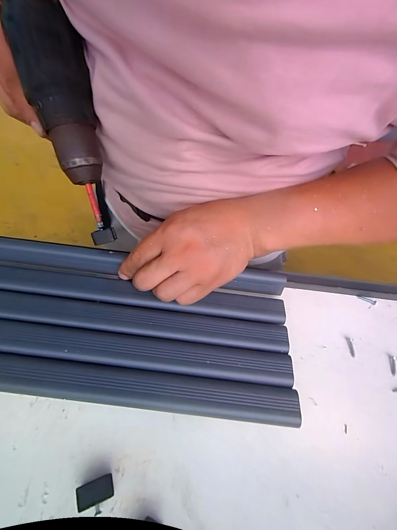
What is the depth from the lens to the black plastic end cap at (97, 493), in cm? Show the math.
Opposite edges: (76, 501), (113, 484)
Physical size across the line of sight ≈ 2.8 cm
Size in the image = sqrt((113 - 76)^2 + (501 - 484)^2) = 41 px
Focal length ≈ 250 px
Depth = focal length * physical size / size in the image = 250 * 2.8 / 41 = 17.1 cm
